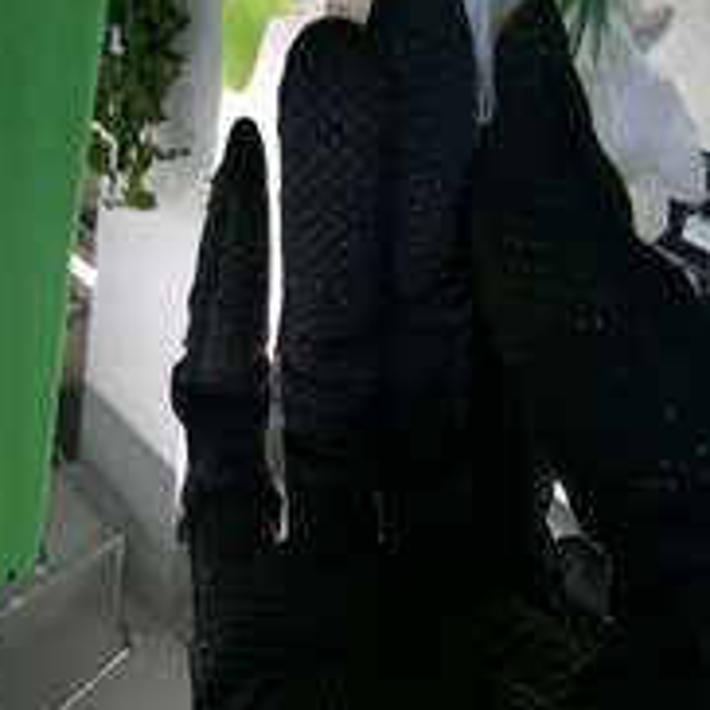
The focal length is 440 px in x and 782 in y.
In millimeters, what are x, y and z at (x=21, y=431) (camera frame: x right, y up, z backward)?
(-935, -120, -1215)

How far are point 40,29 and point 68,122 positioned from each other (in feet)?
0.46

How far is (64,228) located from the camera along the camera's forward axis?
1213 mm

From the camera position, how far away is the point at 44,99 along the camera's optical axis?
1.11m

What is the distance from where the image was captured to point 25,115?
1.08m

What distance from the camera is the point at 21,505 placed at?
4.105 ft

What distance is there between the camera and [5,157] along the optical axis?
106.4 centimetres

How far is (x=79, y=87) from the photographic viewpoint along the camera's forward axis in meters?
1.17

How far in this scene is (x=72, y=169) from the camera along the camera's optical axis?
119.9cm

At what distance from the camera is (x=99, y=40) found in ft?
3.93

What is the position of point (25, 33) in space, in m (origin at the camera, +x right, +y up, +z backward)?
(-0.789, 0.433, -1.043)

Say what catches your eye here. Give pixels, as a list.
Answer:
- white flower [637, 107]

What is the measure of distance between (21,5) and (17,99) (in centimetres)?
12.3
